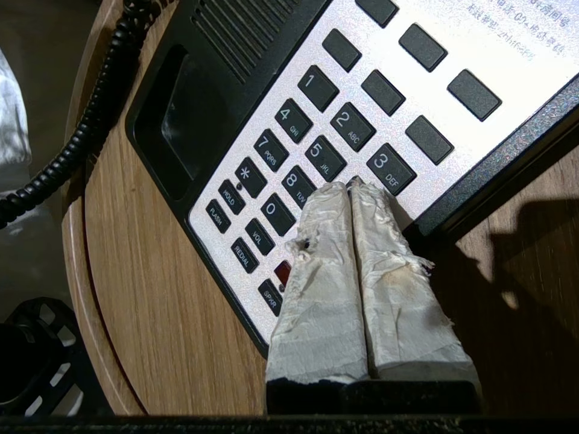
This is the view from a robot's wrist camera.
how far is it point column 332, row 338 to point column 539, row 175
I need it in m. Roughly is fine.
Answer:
about 0.11 m
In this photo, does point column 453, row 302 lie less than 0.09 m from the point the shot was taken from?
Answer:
no
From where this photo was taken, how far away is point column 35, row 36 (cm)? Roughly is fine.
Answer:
about 40 cm
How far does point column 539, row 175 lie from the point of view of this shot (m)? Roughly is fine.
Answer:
about 0.14 m
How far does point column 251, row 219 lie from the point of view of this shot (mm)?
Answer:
about 160 mm
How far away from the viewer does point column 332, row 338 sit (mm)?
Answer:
about 73 mm
